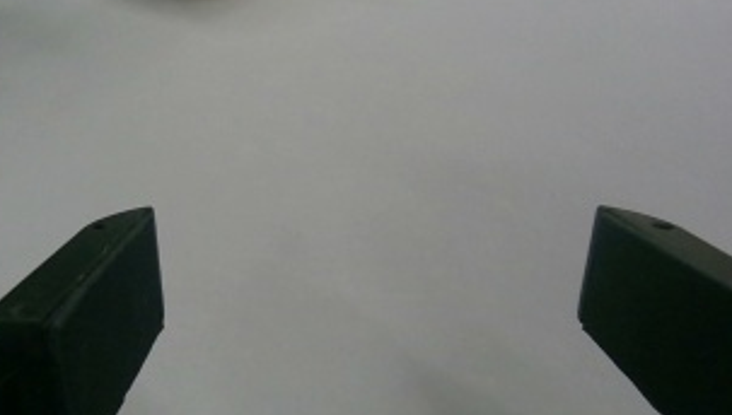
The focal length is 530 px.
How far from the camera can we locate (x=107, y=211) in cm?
21.2

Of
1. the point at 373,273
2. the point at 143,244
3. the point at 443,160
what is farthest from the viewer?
the point at 443,160

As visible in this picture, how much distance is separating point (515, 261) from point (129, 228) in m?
0.125

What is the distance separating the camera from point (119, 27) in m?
0.306

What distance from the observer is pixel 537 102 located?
216 mm

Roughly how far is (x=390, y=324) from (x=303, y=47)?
15.8 cm

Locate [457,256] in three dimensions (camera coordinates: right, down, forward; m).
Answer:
(0.030, 0.016, 0.177)

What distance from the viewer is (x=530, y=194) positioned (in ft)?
0.620

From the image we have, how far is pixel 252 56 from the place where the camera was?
0.871ft

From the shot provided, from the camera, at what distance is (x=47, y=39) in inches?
12.28

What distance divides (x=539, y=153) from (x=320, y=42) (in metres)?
0.126

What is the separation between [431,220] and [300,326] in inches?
2.31

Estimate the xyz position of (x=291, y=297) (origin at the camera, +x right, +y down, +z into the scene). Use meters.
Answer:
(-0.025, 0.031, 0.175)

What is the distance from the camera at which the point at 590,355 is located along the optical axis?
0.498 ft

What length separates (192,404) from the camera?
15.6cm

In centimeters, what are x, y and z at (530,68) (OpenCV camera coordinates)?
(6.9, -5.9, 23.0)

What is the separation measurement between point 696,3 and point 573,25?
51mm

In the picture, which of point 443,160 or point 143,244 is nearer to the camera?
point 143,244

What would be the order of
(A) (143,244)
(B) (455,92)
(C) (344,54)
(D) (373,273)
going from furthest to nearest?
(C) (344,54)
(B) (455,92)
(D) (373,273)
(A) (143,244)

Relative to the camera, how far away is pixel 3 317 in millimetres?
60

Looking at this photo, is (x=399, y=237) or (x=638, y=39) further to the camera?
(x=638, y=39)

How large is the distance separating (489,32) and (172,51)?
0.166m

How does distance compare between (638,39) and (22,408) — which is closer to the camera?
(22,408)
